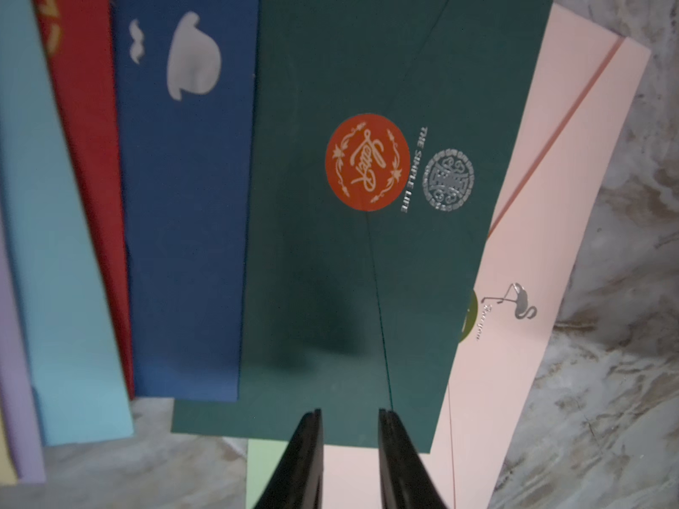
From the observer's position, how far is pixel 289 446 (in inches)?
3.00

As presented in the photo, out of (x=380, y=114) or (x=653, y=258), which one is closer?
(x=380, y=114)

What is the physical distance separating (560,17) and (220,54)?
125 mm

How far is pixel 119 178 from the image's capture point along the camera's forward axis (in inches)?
3.63

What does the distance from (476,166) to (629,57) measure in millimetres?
80

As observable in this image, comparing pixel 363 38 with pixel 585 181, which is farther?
pixel 585 181

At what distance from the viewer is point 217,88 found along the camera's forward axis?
92mm

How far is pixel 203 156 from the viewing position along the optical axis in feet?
0.314

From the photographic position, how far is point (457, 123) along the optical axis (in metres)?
0.106

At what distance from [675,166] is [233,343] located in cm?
21.0

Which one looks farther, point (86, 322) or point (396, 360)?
point (396, 360)

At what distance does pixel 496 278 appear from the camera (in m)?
0.124

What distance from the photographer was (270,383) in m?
0.115

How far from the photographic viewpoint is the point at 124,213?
95mm

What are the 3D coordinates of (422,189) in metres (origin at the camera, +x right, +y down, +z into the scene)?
(0.032, -0.023, 0.108)

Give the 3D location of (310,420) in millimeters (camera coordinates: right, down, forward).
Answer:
(-9, 48, 87)

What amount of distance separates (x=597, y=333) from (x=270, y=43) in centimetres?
18.9
